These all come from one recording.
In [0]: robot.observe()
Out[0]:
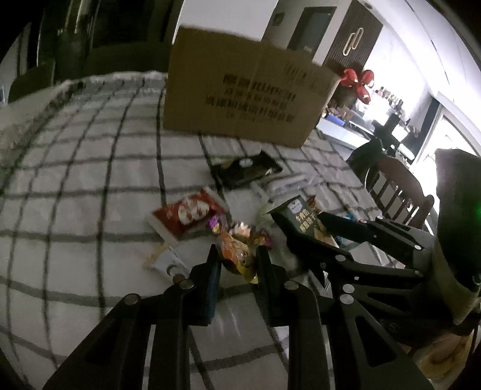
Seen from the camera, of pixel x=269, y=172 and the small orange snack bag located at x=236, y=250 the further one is pixel x=269, y=172.
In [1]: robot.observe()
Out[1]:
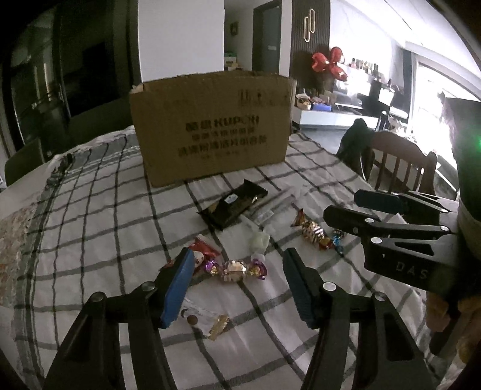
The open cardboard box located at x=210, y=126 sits 227 millimeters from the camera.
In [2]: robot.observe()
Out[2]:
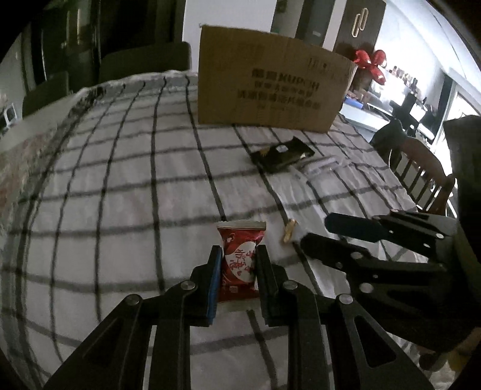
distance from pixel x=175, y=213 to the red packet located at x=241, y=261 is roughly 82 millimeters
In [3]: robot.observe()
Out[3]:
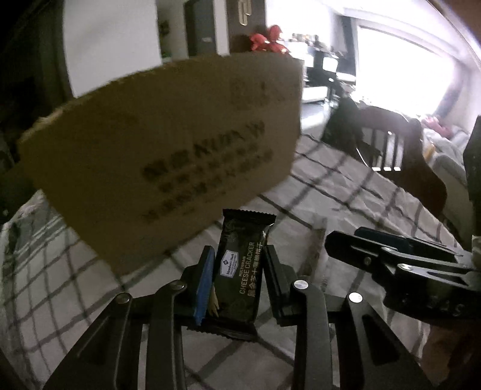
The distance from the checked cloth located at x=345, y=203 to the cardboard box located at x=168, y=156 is 198 millimeters.
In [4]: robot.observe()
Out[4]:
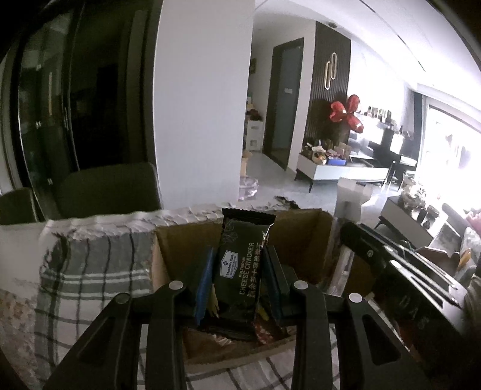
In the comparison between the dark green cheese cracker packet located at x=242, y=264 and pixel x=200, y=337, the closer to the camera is the dark green cheese cracker packet located at x=242, y=264.
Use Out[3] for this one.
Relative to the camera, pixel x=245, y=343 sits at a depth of 108 millimeters.
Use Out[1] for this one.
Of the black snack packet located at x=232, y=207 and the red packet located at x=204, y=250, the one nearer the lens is the red packet.
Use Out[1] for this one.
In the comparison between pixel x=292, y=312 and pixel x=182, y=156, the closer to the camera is pixel x=292, y=312.
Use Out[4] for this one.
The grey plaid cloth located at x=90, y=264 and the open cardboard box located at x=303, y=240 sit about 425 millimeters from each other.
